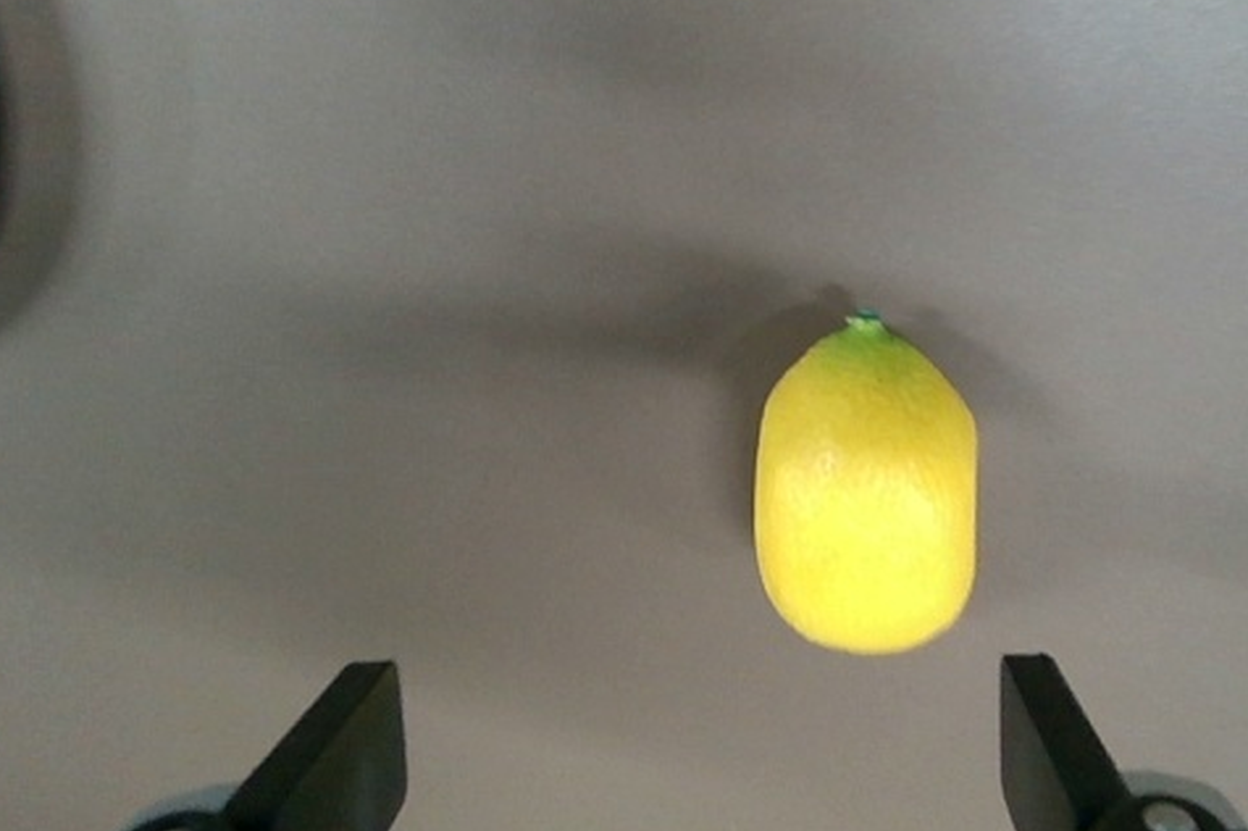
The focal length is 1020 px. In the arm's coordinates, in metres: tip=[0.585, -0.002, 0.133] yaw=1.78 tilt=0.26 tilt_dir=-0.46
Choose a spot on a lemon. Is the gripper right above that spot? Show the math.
Lemon: pixel (865, 432)
Spot straight below the gripper: (780, 433)
Gap right in the image ≈ 0.021 m
Gap up in the image ≈ 0.004 m
Image right, in the arm's axes = (cos(yaw), sin(yaw)) = (cos(1.78), sin(1.78)) = (-0.208, 0.978)
Image up, in the arm's axes = (-sin(yaw), cos(yaw)) = (-0.978, -0.208)
Move = gap right × image right + gap up × image up = 0.021 × (-0.208, 0.978) + 0.004 × (-0.978, -0.208) = (-0.008, 0.020) m
Goal = tip + move = (0.585, -0.002) + (-0.008, 0.020) = (0.577, 0.018) m
Length of the move = √((-0.008)² + 0.020²) = 0.022 m
Lined up (within 0.02 m)? 0.022 ≥ 0.02, so no
